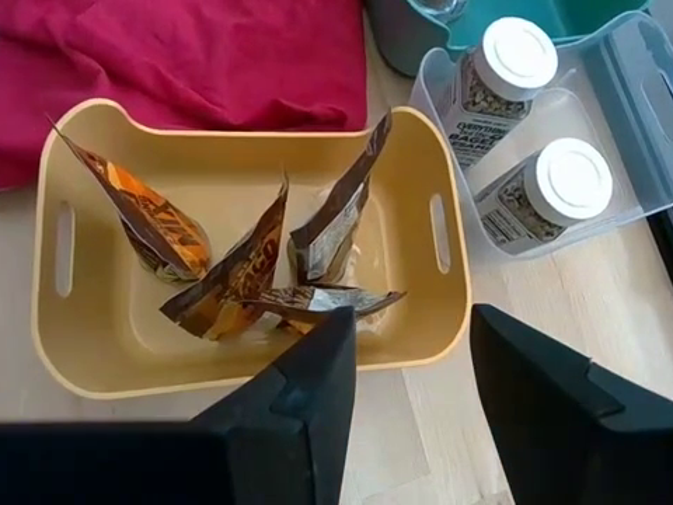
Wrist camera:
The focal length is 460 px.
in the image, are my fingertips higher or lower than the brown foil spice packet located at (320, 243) lower
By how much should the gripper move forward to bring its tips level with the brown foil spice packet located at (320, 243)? 9 cm
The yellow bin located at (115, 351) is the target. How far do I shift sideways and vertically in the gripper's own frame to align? left by 15 cm and down by 8 cm
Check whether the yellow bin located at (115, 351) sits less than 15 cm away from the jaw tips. no
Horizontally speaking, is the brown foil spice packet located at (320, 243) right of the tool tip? no
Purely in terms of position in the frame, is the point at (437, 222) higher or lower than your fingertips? higher
